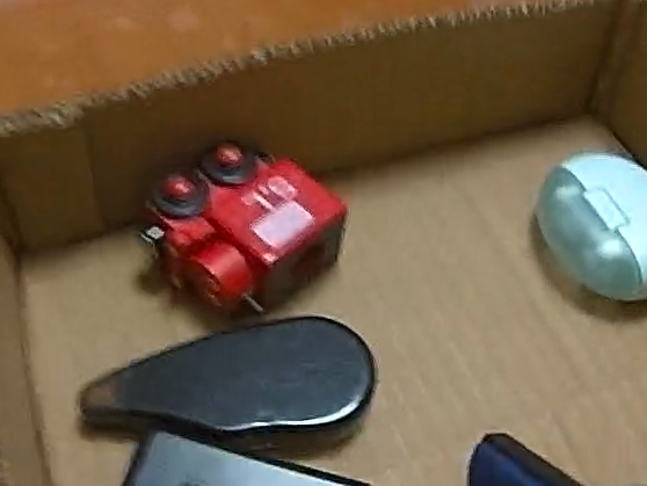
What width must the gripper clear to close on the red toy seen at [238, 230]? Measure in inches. To grasp the red toy seen at [238, 230], the gripper must open about 2.2 inches.
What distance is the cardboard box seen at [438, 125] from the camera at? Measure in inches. The cardboard box seen at [438, 125] appears at a camera distance of 12.2 inches.
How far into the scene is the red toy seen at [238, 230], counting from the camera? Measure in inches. The range from the camera to the red toy seen at [238, 230] is 10.3 inches.
